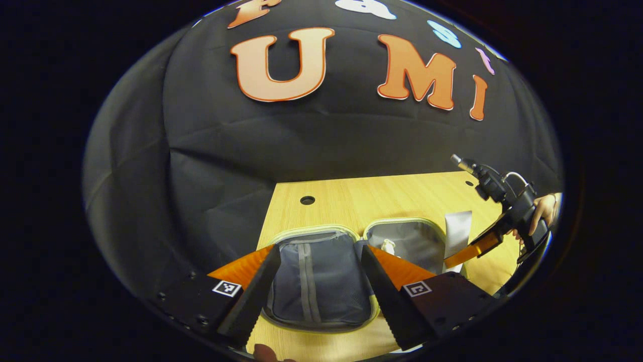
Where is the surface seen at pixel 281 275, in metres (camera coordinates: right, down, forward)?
(-0.091, 0.244, 0.316)

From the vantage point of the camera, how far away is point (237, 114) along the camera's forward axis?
455 millimetres

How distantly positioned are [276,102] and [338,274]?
58.2cm

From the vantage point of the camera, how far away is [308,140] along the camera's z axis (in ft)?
1.881

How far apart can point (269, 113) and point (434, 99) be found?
25.11 inches

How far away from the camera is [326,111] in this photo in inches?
19.29

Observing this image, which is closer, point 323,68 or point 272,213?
point 323,68

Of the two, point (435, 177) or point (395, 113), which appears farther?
point (435, 177)

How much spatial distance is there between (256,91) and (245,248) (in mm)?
848

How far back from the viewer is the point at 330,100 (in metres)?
0.458

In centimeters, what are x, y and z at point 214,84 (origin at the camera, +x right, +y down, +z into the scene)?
(-35.5, -38.1, 35.0)

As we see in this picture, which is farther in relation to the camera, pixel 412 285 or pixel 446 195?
pixel 446 195

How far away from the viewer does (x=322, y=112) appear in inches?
19.37

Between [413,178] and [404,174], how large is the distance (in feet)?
0.215

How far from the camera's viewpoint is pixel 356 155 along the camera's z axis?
2.088 feet

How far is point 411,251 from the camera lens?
0.371 metres

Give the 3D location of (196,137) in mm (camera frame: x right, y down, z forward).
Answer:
(-483, -206, 464)

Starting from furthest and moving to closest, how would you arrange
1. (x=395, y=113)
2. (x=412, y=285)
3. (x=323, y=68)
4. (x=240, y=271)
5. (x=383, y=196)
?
(x=383, y=196)
(x=395, y=113)
(x=323, y=68)
(x=240, y=271)
(x=412, y=285)

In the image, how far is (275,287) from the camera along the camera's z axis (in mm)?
282

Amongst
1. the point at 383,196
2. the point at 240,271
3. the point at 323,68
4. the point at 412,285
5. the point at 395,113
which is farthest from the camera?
the point at 383,196

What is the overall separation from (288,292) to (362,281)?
0.543 feet

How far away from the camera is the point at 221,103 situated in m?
0.410

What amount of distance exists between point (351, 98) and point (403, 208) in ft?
1.620
